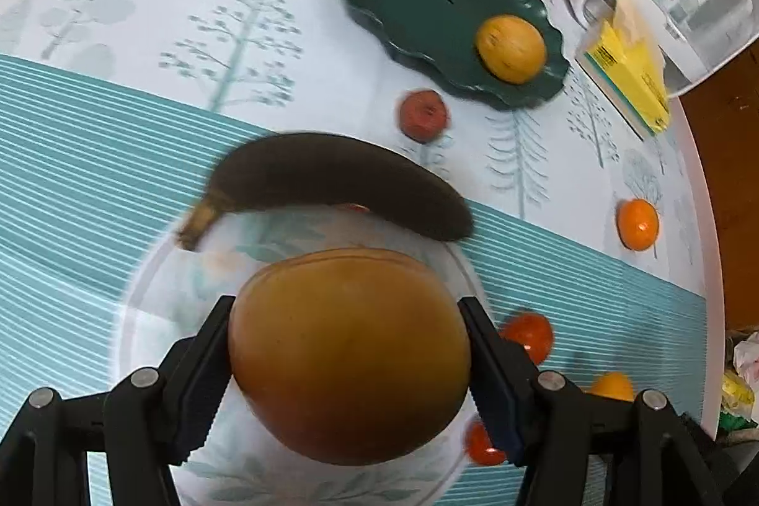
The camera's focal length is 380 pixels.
Set the gripper width for the wrinkled red fruit at [423, 115]: how wide is it in centimeters? Leave out the unit. 3.0
What depth would a depth sensor at the camera report for the wrinkled red fruit at [423, 115] in centimeters? Leave out the unit. 21.2
how far the wrinkled red fruit at [423, 115] from the dark green plate at [426, 11]
Use centimeters. Leave out the unit. 12.8
